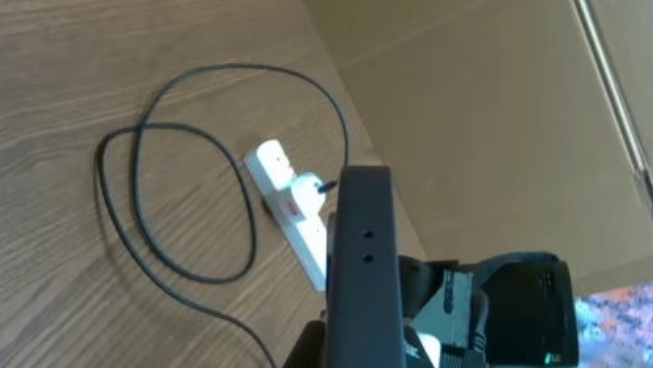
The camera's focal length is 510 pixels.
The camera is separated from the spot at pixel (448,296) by 17.8 centimetres.
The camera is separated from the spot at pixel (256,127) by 69.5 centimetres.
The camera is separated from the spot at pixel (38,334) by 38.2 centimetres.
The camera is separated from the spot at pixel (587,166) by 88.5 centimetres.
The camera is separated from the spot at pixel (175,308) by 49.0 centimetres.
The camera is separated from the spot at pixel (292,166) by 74.1 centimetres.
